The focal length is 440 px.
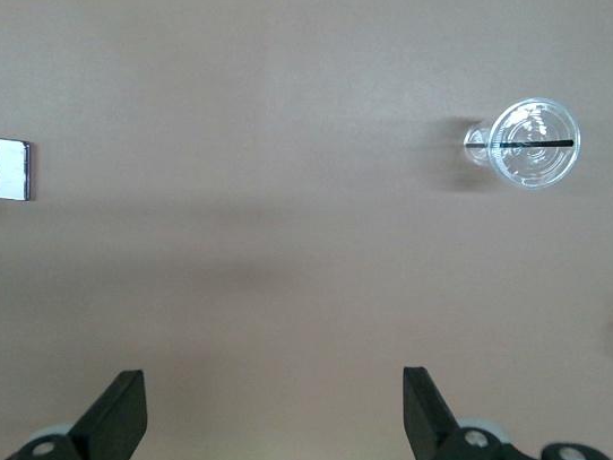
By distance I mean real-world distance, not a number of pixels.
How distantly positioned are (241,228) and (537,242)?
16.86 inches

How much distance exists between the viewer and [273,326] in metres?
0.665

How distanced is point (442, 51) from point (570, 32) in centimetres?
17.0

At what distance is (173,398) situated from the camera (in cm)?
69.3

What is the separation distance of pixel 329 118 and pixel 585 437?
630 millimetres

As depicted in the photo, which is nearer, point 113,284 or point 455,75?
point 455,75

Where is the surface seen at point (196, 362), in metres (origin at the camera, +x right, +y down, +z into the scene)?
(-0.171, 0.204, 0.680)

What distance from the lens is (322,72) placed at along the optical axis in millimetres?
594

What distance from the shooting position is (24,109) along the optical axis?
615mm

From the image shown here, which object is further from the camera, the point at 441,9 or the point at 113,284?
the point at 113,284

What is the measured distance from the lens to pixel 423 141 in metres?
0.608

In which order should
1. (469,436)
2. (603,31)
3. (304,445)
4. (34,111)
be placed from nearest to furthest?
(469,436), (603,31), (34,111), (304,445)

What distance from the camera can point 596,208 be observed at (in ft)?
2.025

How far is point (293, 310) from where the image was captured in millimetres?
660

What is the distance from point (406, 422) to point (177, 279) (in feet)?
1.805

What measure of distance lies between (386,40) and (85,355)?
65.0cm

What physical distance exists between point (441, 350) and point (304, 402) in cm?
22.5

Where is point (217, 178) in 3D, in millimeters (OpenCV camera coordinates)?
(-127, -75, 625)

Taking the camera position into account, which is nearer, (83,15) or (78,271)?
(83,15)

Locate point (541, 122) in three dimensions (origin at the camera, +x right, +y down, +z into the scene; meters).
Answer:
(0.254, -0.116, 0.468)

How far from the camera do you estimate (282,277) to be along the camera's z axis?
65.1 centimetres

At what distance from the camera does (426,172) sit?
616 mm

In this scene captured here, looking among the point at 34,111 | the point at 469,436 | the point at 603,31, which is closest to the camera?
the point at 469,436
